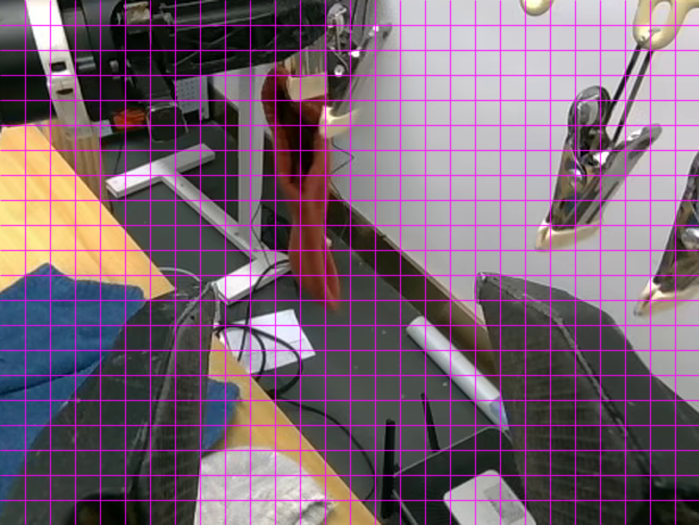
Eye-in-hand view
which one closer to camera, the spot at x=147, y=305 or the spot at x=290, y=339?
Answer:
spot at x=147, y=305
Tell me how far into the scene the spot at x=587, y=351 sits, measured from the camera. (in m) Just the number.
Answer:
0.075
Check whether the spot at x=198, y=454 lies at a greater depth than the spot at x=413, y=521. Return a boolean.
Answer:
false
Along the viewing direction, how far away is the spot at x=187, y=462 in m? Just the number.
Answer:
0.078
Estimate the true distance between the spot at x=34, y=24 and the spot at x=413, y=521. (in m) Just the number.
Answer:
0.888
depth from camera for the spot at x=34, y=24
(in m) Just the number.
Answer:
0.205
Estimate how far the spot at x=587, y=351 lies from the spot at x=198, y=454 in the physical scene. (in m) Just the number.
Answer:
0.052
